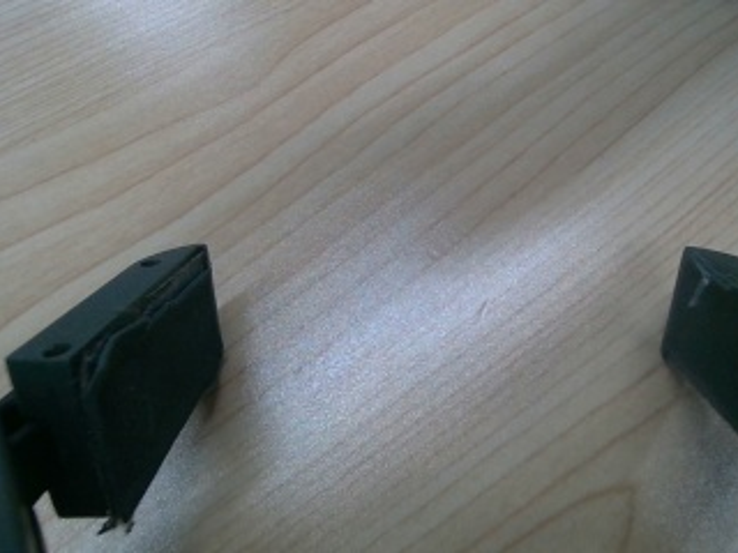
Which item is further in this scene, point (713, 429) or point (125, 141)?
point (125, 141)

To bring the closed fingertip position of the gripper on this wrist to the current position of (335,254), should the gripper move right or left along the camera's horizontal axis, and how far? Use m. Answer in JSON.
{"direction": "left", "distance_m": 0.026}

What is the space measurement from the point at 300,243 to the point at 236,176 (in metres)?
0.024

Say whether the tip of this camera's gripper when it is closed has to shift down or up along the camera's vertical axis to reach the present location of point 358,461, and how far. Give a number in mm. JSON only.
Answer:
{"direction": "down", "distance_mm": 32}

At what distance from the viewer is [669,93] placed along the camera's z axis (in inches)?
4.82

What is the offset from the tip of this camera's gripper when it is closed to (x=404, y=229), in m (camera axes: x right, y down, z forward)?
(-0.011, -0.012, 0.001)

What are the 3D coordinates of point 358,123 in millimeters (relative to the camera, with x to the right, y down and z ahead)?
(-2, -38, 123)

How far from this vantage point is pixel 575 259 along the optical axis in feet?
0.346

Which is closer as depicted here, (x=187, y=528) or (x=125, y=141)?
(x=187, y=528)

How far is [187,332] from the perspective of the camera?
0.082 m

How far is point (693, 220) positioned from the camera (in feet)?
0.352

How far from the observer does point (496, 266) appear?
0.347ft

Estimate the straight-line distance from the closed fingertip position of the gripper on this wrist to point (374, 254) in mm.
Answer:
19

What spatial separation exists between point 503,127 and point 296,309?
0.067 m

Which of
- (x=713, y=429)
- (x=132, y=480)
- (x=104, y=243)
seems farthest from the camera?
(x=104, y=243)

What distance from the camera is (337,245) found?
0.361ft

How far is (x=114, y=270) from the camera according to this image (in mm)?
111

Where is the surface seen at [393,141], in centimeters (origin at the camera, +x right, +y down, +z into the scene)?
(0.6, -3.3, 12.1)

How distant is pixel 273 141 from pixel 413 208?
39mm

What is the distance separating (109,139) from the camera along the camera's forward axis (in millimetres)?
126

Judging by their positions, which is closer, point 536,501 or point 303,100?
point 536,501

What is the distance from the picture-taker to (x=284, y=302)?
10.6cm

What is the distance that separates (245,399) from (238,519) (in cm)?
2.1

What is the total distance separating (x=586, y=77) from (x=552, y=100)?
0.013 m

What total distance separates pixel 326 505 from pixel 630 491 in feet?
0.180

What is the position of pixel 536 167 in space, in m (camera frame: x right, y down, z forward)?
(0.040, -0.026, 0.115)

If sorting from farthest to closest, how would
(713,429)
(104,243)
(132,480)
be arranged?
(104,243) > (713,429) > (132,480)
